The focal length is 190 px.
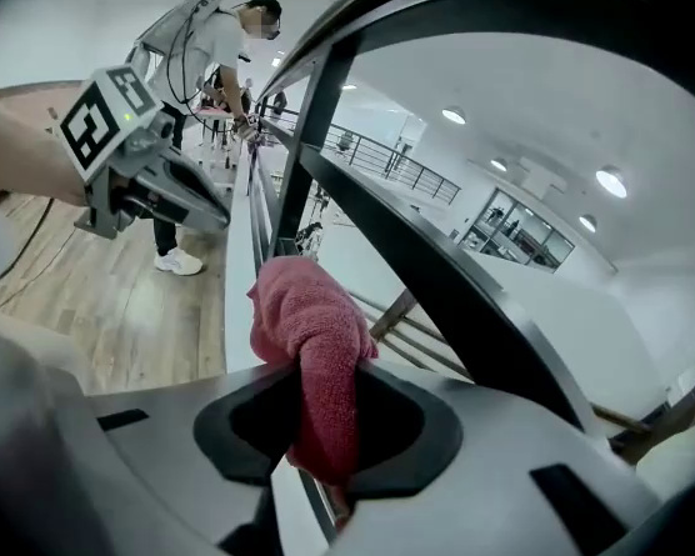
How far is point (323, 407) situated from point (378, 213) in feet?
0.456

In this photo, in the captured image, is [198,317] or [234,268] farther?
[234,268]

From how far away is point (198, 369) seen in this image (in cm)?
60.4

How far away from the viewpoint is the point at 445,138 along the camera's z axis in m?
4.892

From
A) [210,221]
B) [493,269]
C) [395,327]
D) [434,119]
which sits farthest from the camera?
[434,119]

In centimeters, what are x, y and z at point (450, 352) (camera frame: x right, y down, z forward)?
(91.7, 66.9, 154.2)

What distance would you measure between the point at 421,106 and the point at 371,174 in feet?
7.747

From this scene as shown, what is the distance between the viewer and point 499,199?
19.468 ft

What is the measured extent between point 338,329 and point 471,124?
744.3cm

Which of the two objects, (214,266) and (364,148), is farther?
(364,148)

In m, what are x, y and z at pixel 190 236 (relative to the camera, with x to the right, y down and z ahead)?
(-1.114, -0.282, 1.074)

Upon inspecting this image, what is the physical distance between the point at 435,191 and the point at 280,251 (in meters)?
7.663

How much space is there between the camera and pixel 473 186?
20.934 feet

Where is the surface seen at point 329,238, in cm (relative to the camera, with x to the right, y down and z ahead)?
(-33.4, -74.5, 345.4)

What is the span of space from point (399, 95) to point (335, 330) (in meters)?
5.724

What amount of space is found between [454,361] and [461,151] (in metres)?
7.311

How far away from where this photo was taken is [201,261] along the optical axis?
97.5 centimetres

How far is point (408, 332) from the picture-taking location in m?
1.968

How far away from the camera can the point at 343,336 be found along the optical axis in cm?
10.1

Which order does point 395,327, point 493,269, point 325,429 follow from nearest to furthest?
point 325,429, point 493,269, point 395,327

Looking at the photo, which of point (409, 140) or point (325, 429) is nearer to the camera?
point (325, 429)

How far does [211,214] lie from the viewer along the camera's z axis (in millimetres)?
168

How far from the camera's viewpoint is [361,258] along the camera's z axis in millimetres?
2659
